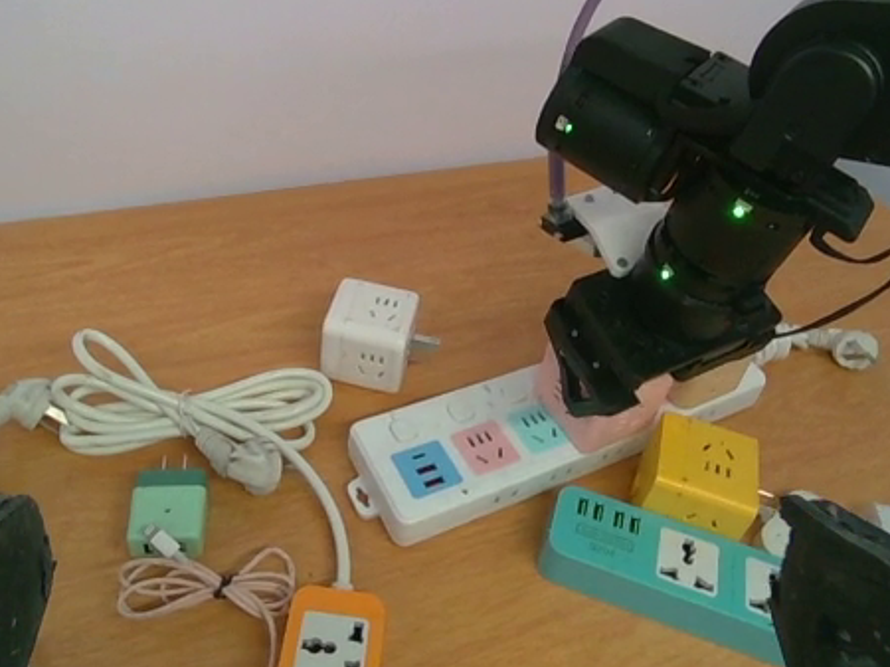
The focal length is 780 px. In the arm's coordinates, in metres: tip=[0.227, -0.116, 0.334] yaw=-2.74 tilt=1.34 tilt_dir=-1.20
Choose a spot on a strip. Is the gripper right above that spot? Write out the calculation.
Strip: pixel (457, 462)
Spot straight below the gripper: below the picture
Gap right in the picture ≈ 0.064 m
Gap up in the picture ≈ 0.240 m
Picture right, in the arm's axes = (cos(yaw), sin(yaw)) = (cos(-2.74), sin(-2.74)) = (-0.920, -0.391)
Picture up, in the arm's axes = (-sin(yaw), cos(yaw)) = (0.391, -0.920)
Move = gap right · picture right + gap up · picture up = 0.064 · (-0.920, -0.391) + 0.240 · (0.391, -0.920) = (0.035, -0.246) m
Target = tip + move = (0.227, -0.116) + (0.035, -0.246) = (0.262, -0.362) m
Distance to move = √(0.035² + (-0.246)²) = 0.248 m
Lined up (within 0.02 m)? 0.248 ≥ 0.02, so no
